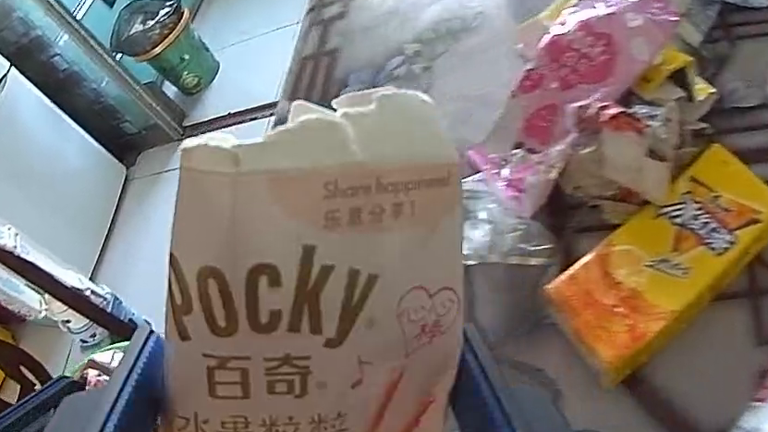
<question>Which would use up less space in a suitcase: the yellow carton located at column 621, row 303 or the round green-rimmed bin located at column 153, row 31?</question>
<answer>the yellow carton</answer>
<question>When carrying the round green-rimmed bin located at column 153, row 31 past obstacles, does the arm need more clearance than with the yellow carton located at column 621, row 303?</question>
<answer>yes</answer>
